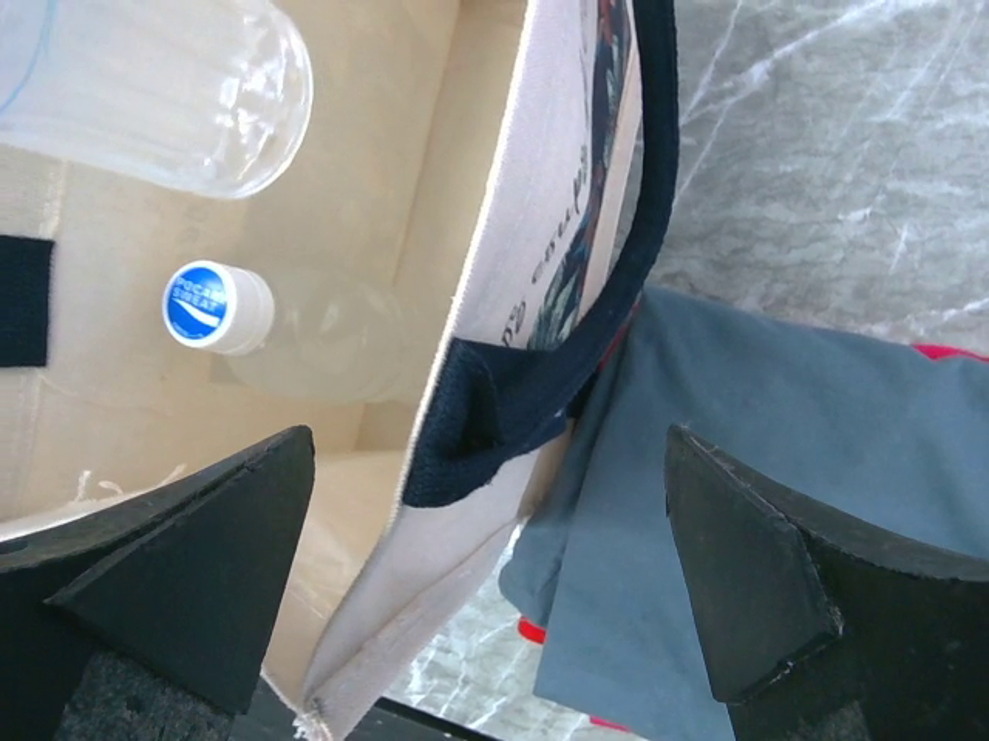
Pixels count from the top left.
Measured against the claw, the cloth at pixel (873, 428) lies right.
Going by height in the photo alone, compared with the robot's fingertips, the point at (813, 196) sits higher.
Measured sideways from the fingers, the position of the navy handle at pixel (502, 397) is 0.2 inches to the right.
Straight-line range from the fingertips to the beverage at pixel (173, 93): 7.1 inches.
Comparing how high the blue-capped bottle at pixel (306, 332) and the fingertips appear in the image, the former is higher.
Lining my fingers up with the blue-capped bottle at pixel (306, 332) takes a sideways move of 2.8 inches to the left.
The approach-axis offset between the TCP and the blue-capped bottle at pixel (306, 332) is 3.0 inches.
